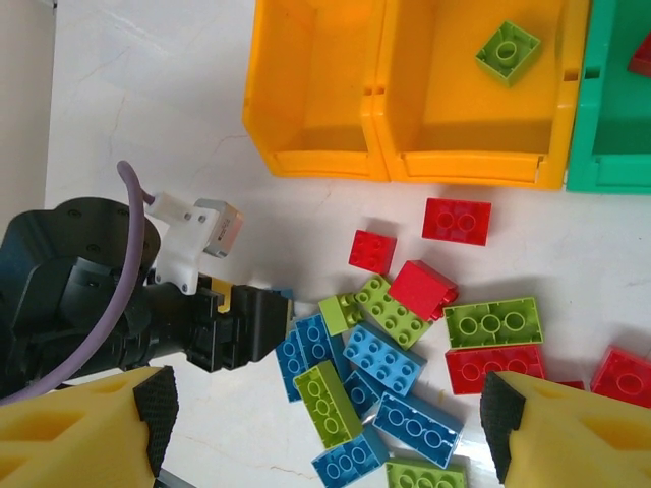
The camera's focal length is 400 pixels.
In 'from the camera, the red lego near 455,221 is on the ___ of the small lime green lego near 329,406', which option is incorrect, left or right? left
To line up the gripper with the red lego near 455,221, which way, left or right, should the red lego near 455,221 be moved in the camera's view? left
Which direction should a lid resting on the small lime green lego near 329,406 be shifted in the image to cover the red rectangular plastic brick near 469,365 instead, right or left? right
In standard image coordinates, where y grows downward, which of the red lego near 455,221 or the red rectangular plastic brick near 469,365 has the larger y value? the red rectangular plastic brick
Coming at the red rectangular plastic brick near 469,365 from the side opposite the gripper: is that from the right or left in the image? right
